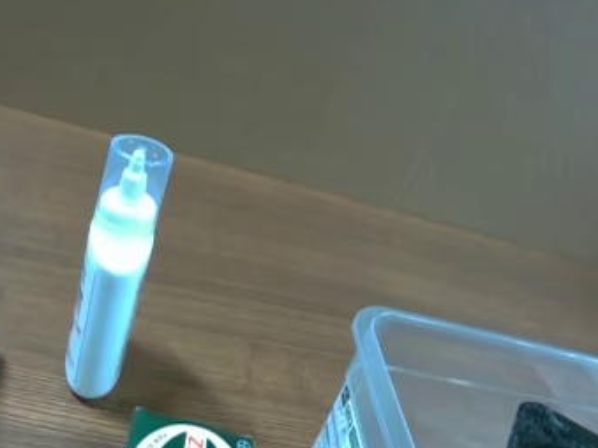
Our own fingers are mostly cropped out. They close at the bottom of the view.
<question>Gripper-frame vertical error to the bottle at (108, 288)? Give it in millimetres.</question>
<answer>down 70 millimetres</answer>
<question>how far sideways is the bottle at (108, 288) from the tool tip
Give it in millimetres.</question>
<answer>left 59 millimetres</answer>
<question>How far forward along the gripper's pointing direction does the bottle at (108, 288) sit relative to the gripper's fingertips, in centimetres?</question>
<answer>approximately 15.6 centimetres</answer>
